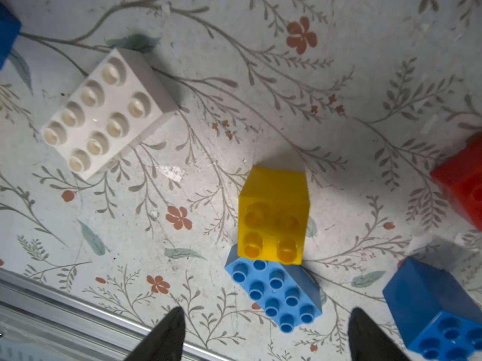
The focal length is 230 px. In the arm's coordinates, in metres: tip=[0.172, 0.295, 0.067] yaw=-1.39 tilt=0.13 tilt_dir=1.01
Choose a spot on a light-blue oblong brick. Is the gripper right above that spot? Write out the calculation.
Light-blue oblong brick: pixel (276, 293)
Spot straight below the gripper: (279, 236)
Offset right in the image: about -0.001 m
Offset up in the image: about -0.028 m
Image right, in the arm's axes = (cos(yaw), sin(yaw)) = (cos(-1.39), sin(-1.39)) = (0.180, -0.984)
Image up, in the arm's axes = (-sin(yaw), cos(yaw)) = (0.984, 0.180)
Move = offset right * image right + offset up * image up = -0.001 * (0.180, -0.984) + (-0.028) * (0.984, 0.180) = (-0.028, -0.004) m
New position = tip + move = (0.172, 0.295) + (-0.028, -0.004) = (0.144, 0.291) m
Length of the move = sqrt((-0.028)^2 + (-0.004)^2) = 0.028 m
Lined up (within 0.02 m)? 0.028 >= 0.02, so no
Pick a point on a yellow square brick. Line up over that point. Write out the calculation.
Yellow square brick: pixel (272, 216)
Spot straight below the gripper: (279, 236)
Offset right in the image: about -0.002 m
Offset up in the image: about 0.035 m
Image right, in the arm's axes = (cos(yaw), sin(yaw)) = (cos(-1.39), sin(-1.39)) = (0.180, -0.984)
Image up, in the arm's axes = (-sin(yaw), cos(yaw)) = (0.984, 0.180)
Move = offset right * image right + offset up * image up = -0.002 * (0.180, -0.984) + 0.035 * (0.984, 0.180) = (0.034, 0.008) m
New position = tip + move = (0.172, 0.295) + (0.034, 0.008) = (0.206, 0.303) m
Length of the move = sqrt(0.034^2 + 0.008^2) = 0.035 m
Already lined up (within 0.02 m)? 0.035 >= 0.02, so no
